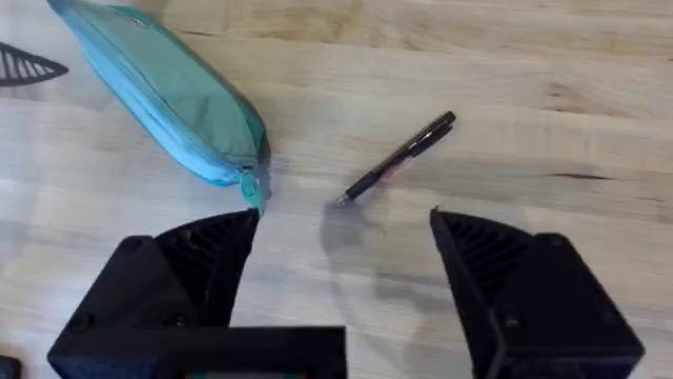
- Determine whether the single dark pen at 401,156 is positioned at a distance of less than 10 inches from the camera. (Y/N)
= N
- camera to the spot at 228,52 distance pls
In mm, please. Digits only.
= 403
